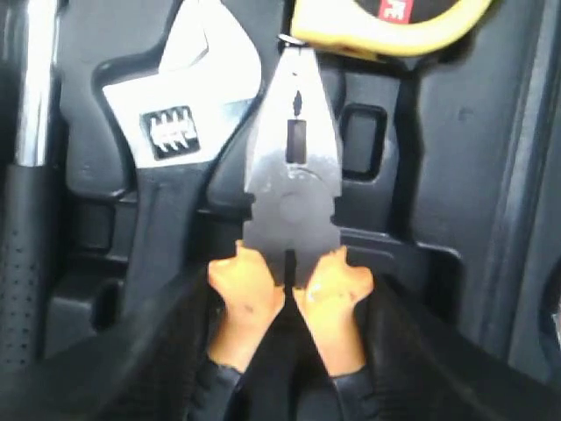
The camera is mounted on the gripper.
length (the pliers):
0.05 m.
